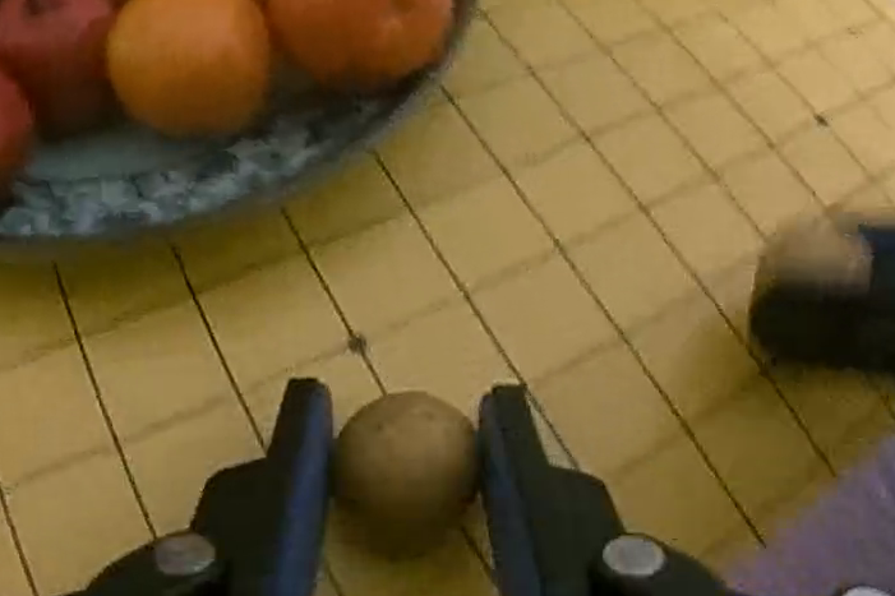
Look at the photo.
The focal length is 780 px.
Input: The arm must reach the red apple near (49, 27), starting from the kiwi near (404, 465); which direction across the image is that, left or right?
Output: left
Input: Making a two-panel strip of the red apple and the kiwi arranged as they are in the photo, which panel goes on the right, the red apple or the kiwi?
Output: the kiwi
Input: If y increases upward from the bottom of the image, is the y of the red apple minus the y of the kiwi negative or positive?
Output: positive
